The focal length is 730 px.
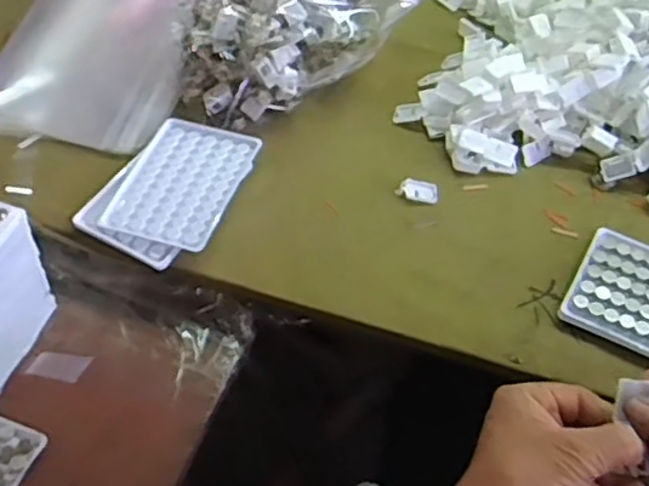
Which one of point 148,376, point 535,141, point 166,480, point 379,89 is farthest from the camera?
point 379,89

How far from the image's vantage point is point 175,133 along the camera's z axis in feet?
2.158

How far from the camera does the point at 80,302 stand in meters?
0.616

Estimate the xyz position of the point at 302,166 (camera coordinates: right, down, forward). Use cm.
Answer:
(-1.9, -6.7, 64.4)

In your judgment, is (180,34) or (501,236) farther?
(180,34)

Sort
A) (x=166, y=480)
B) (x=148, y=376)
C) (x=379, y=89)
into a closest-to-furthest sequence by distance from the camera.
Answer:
1. (x=166, y=480)
2. (x=148, y=376)
3. (x=379, y=89)

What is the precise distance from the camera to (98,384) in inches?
22.20

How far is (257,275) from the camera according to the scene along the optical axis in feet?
1.872

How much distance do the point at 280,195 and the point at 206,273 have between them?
98 millimetres

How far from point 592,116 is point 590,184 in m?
0.062

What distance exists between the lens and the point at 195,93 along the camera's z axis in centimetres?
67.7

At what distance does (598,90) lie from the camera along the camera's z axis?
634 millimetres

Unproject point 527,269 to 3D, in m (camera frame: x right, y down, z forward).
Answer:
(0.163, 0.021, 0.587)

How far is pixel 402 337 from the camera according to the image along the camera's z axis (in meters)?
0.547

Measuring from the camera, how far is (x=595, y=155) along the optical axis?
0.644 metres

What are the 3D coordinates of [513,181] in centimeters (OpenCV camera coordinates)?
(16.4, -5.3, 63.2)

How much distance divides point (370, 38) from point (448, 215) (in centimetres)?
18.6

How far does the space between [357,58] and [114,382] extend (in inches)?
14.06

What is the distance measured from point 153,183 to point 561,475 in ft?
1.310

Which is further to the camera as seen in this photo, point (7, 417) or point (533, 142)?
point (533, 142)

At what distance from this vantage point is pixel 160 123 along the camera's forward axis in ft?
2.201

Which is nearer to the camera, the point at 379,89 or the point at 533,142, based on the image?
the point at 533,142

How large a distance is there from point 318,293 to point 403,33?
33.2 centimetres
